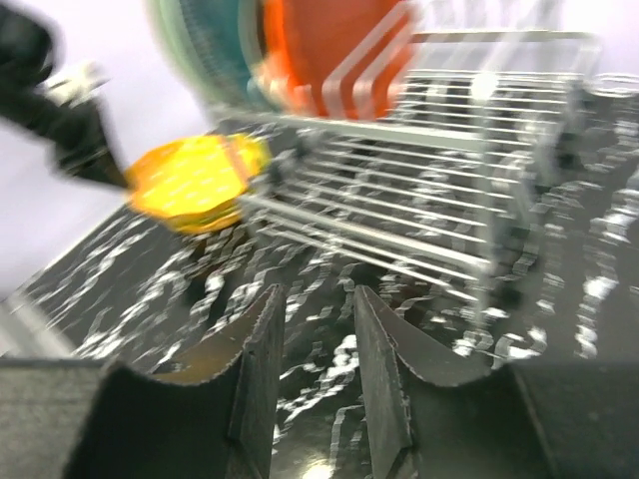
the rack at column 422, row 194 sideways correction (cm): 14 right
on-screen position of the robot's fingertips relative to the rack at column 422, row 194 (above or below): below
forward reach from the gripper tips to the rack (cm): 31
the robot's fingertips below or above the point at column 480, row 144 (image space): below
